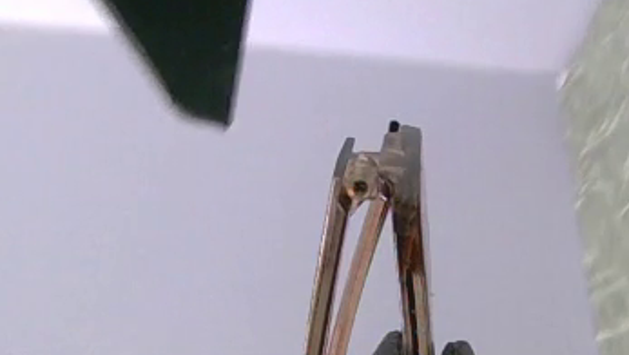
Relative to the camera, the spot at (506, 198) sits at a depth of 86.5 cm.
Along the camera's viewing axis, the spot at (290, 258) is 80.8 cm out.
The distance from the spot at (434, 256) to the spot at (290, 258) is 14.8 cm.
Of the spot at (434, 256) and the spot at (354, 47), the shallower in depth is the spot at (434, 256).
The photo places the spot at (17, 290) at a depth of 77.5 cm.
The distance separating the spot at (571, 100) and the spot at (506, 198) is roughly 14.7 cm.
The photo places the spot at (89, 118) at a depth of 88.9 cm.
